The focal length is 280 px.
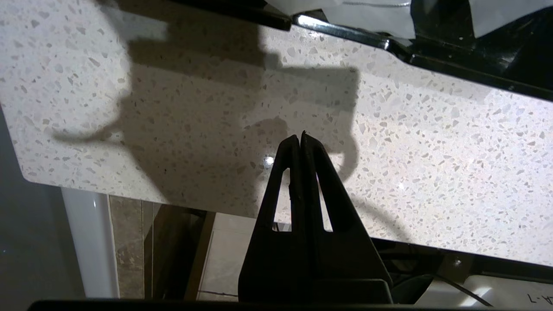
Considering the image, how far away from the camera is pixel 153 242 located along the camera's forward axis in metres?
0.691

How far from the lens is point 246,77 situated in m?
0.154

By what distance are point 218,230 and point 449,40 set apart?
4.392ft

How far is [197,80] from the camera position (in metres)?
0.155

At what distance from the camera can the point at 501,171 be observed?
0.622ft

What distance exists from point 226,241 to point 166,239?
51.7 cm

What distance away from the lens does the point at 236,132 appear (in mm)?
172

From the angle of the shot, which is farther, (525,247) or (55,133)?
(525,247)

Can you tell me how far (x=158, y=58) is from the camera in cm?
14.8

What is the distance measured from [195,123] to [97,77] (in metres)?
0.057

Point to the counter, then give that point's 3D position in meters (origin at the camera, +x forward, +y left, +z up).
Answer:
(194, 130), at (0.171, 0.050, 0.017)

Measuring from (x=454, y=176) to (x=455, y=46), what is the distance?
94 mm

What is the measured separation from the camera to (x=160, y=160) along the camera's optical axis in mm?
183

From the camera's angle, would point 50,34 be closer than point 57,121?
Yes

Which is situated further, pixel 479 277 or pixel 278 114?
pixel 479 277

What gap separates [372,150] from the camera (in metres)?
0.179

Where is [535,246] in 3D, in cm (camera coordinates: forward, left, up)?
(23.2, -21.6, -7.4)

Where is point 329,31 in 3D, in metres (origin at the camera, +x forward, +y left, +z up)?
(0.139, -0.026, 0.062)
